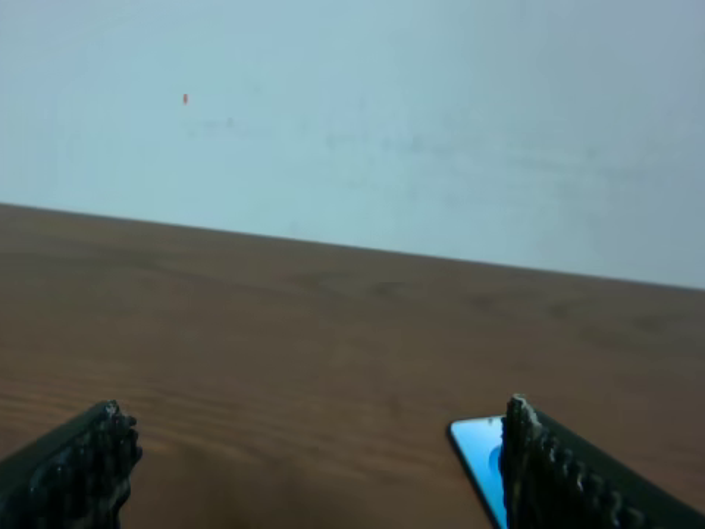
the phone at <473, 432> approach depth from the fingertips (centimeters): 19.8
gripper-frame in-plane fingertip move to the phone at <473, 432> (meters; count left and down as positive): -0.115, 0.201
